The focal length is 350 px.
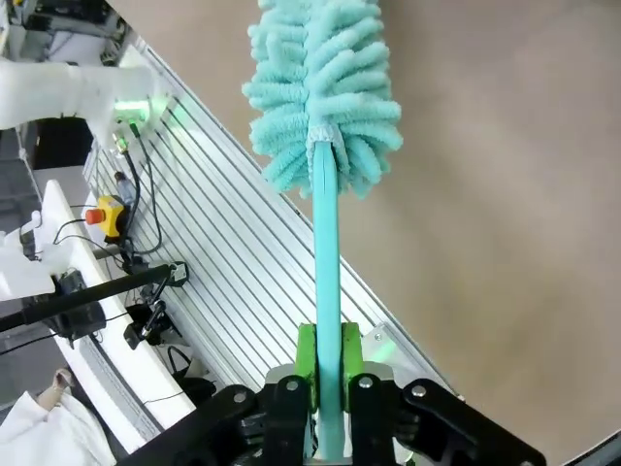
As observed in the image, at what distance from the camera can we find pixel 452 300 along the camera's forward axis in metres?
0.33

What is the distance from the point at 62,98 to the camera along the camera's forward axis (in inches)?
19.22

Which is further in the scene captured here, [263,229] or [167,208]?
[167,208]

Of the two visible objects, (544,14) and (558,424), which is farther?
(558,424)

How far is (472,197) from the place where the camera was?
304mm

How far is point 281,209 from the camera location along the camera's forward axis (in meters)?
0.57

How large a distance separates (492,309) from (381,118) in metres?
0.26

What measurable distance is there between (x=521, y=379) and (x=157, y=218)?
72.8 centimetres

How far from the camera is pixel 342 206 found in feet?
1.21

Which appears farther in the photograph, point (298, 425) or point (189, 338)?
point (189, 338)

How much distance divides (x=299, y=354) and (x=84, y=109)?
68.2 cm

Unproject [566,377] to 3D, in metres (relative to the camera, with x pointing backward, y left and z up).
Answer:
(-0.279, -0.273, -0.144)

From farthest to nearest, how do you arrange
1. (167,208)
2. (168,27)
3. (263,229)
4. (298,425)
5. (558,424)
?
(167,208) > (263,229) > (168,27) > (558,424) > (298,425)

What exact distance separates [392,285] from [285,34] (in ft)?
0.92

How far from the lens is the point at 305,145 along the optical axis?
0.14 meters

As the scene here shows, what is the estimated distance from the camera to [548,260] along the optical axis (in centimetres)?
27.7

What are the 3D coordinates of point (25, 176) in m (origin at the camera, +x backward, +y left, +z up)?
(-3.038, 3.256, 0.749)

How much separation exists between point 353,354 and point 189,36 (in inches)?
19.07

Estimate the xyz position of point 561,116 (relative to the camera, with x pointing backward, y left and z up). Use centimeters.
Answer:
(-24.5, -23.0, 11.4)

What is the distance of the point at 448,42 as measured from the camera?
280 mm

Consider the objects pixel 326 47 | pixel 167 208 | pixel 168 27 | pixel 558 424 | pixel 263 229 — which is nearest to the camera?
pixel 326 47

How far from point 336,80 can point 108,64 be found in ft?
7.71

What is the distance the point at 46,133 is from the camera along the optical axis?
154.1 centimetres
